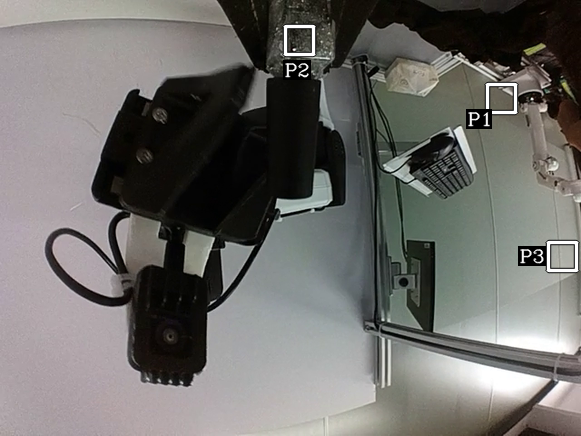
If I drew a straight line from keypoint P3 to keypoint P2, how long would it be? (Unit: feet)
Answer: About 9.8 feet.
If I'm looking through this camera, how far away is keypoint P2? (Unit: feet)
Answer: Depth: 0.2 feet.
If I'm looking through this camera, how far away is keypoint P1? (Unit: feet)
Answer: It's about 6.0 feet away.
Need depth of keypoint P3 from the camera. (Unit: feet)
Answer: It's about 6.5 feet away.
